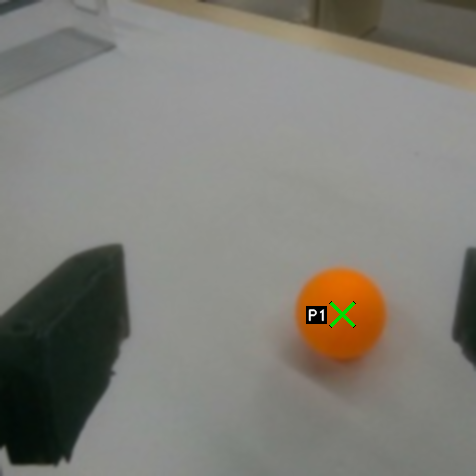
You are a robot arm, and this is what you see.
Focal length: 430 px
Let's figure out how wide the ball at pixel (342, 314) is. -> The ball at pixel (342, 314): about 3.9 centimeters.
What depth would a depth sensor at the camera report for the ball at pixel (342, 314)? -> About 18.5 centimeters from the camera.
